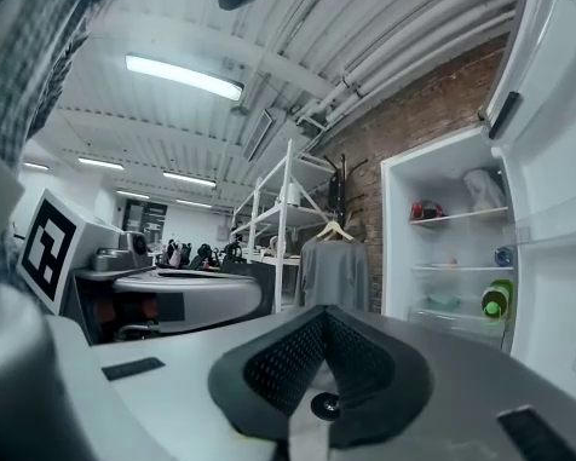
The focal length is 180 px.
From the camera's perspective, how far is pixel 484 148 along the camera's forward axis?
0.357 metres

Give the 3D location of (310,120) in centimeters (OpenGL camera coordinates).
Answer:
(22.4, 128.3, -189.4)

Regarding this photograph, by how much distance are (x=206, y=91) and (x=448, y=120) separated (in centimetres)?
270.9

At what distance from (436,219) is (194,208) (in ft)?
18.042

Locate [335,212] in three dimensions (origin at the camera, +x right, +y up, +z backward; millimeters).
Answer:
(306, 117, -1138)

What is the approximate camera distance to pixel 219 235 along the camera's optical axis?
5085 millimetres

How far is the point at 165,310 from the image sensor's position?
10.1 centimetres

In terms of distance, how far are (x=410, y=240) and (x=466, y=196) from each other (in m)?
0.408

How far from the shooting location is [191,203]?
479.4 centimetres

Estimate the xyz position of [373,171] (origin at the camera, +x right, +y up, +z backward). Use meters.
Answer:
(0.753, 0.534, -1.451)

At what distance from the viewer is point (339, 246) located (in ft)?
3.371

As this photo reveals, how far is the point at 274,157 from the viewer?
3014 mm

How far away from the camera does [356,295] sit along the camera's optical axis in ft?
2.893

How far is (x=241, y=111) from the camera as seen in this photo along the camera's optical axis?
1.821 m

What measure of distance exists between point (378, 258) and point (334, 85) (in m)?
1.934

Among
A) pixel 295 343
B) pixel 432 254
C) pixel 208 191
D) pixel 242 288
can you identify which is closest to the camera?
pixel 295 343

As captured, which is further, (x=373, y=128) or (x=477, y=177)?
(x=373, y=128)

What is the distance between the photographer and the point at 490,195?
0.429 metres

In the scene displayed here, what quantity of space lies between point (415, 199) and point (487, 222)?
1.238ft

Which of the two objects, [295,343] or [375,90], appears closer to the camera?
[295,343]

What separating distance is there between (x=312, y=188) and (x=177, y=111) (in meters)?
2.472

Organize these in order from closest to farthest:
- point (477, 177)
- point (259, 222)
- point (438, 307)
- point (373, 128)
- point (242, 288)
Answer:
point (242, 288), point (477, 177), point (438, 307), point (373, 128), point (259, 222)

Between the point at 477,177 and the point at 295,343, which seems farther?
the point at 477,177
